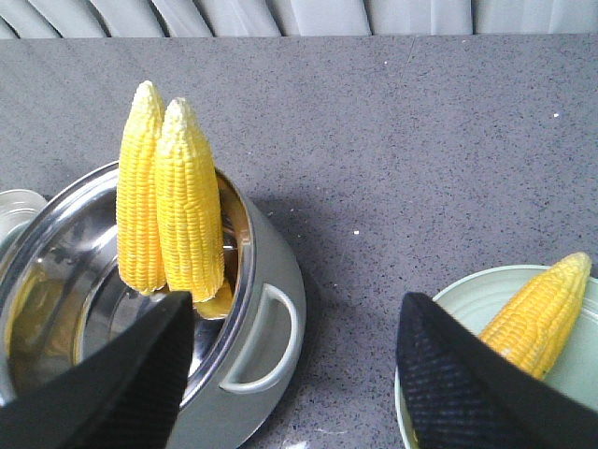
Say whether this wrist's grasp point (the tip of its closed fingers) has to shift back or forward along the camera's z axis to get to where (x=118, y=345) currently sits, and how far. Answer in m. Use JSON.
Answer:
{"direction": "back", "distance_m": 0.032}

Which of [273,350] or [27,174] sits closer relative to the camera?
[273,350]

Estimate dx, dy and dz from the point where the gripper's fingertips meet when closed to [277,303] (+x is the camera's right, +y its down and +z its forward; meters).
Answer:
(-0.015, 0.035, 0.205)

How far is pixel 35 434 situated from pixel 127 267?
356mm

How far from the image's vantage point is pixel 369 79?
0.572 meters

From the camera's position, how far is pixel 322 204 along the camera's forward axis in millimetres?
496

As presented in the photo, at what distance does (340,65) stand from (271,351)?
398mm

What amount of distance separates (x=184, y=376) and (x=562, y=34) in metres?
0.569

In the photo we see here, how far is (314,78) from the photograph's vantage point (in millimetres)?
601

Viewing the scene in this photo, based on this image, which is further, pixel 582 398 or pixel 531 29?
pixel 531 29

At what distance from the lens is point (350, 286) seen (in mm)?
437

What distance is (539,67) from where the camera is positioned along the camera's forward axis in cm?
50.4

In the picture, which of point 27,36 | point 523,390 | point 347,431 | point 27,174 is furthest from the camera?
point 27,36

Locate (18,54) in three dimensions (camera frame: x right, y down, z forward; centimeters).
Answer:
(-52.8, -29.7, 88.3)

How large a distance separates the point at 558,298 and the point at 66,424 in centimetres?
33.5

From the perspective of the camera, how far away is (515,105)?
488 mm

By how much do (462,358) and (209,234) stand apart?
0.925 feet

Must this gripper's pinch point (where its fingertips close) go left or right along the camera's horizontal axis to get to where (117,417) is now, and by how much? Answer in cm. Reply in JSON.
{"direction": "left", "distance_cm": 2.7}

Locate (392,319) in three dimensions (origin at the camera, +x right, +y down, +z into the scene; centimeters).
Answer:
(8.4, 9.5, 41.0)

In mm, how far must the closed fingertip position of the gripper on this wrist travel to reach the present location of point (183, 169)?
215

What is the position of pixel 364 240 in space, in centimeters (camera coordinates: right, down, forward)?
(6.6, 2.9, 45.8)

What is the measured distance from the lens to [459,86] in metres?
0.525

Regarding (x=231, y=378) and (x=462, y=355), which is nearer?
(x=462, y=355)

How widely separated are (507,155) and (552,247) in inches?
4.18

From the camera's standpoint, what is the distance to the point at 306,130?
558mm

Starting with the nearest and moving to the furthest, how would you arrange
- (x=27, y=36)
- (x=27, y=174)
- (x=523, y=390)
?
(x=523, y=390), (x=27, y=174), (x=27, y=36)

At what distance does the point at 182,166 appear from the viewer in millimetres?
312
